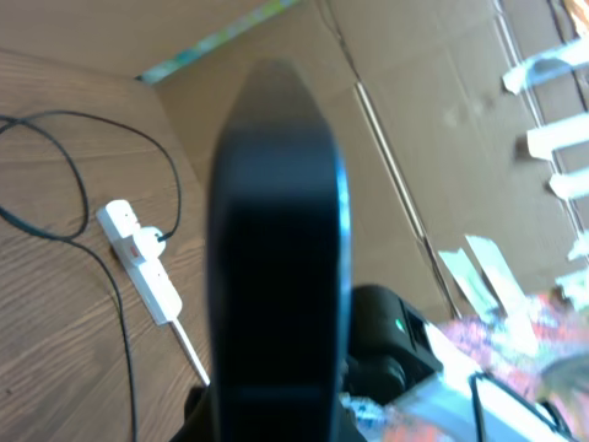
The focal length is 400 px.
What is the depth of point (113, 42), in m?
0.70
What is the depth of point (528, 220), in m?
0.87
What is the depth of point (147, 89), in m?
0.94
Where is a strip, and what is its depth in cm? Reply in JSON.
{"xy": [466, 275], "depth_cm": 92.4}
